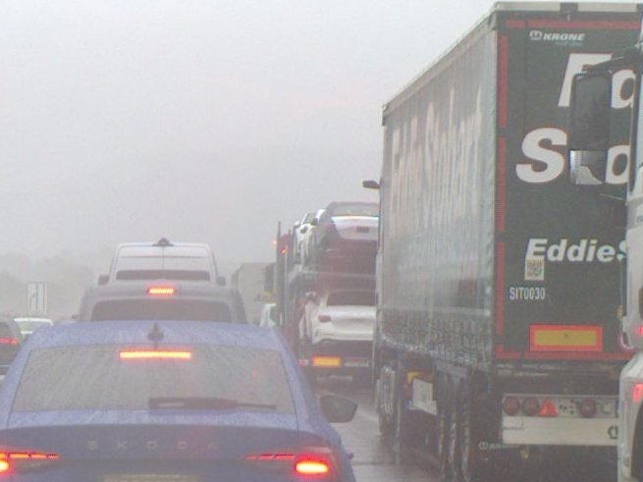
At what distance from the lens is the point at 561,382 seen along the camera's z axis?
1041 inches

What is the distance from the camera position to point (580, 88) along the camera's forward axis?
2647 centimetres

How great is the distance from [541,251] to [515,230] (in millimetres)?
311

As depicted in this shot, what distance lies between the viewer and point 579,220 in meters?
26.4

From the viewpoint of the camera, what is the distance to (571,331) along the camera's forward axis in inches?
1042

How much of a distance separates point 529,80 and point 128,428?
12.9m

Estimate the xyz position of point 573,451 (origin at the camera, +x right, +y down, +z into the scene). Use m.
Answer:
(1.98, 1.64, 26.44)

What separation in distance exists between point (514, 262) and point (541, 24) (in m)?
1.88

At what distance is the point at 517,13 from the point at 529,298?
2.23 metres

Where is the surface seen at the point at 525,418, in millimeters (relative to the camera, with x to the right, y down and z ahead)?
(1742, 1507, 28776)

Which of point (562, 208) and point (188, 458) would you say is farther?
point (562, 208)

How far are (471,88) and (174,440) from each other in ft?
42.8

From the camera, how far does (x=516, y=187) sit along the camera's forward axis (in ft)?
86.7

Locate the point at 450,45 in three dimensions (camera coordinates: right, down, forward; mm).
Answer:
(1008, -1519, 26512)

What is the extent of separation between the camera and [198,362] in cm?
1380

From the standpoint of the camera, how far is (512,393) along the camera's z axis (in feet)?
87.0

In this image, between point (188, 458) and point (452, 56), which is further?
point (452, 56)

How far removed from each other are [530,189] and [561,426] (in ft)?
6.13

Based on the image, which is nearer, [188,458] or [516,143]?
[188,458]

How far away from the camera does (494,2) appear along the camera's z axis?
86.7ft

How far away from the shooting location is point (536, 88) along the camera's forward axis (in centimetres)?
2628
